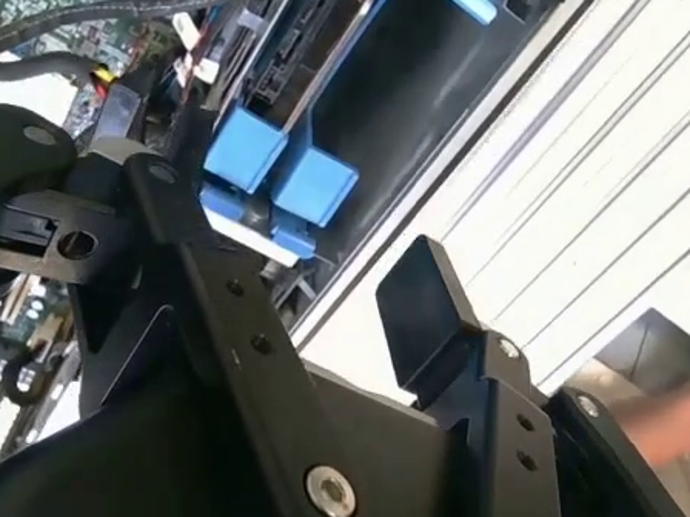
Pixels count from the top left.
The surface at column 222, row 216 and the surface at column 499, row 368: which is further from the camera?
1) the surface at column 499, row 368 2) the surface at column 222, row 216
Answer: 2) the surface at column 222, row 216
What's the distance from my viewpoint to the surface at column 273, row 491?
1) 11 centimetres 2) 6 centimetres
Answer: 2) 6 centimetres
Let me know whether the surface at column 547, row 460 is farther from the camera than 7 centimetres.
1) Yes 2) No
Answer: 1) Yes
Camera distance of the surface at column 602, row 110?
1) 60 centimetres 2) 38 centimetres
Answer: 2) 38 centimetres
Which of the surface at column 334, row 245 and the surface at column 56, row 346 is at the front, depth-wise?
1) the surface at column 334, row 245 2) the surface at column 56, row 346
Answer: 1) the surface at column 334, row 245
